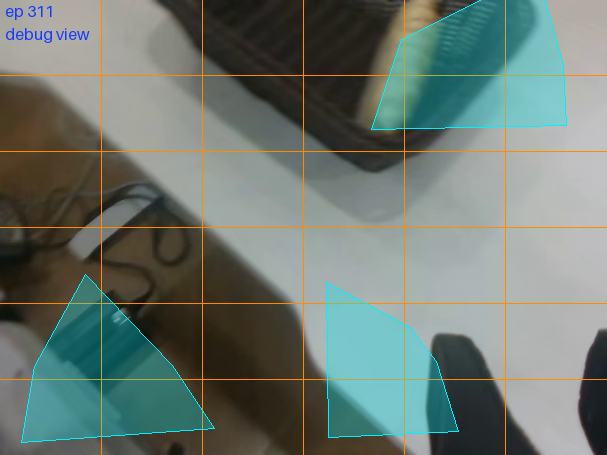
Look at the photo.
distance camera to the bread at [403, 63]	17.4 in
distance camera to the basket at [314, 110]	15.7 in
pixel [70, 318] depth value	52.3 in
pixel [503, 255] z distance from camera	18.1 in
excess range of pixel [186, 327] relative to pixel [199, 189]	33.1 in
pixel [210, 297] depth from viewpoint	53.2 in
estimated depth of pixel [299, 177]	19.2 in
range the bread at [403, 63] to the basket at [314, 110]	3.6 in
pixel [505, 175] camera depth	19.4 in
